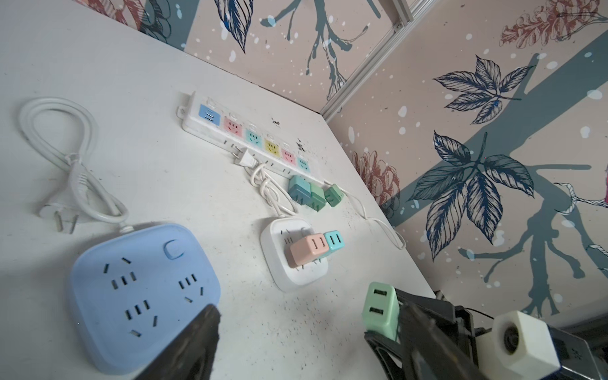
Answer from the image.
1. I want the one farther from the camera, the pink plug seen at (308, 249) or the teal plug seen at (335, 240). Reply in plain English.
The teal plug is farther.
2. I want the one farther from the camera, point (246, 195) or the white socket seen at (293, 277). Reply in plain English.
Point (246, 195) is farther.
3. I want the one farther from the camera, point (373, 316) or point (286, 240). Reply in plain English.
Point (286, 240) is farther.
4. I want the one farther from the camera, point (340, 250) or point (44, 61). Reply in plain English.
Point (340, 250) is farther.
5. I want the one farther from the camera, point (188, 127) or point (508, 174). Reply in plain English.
Point (508, 174) is farther.
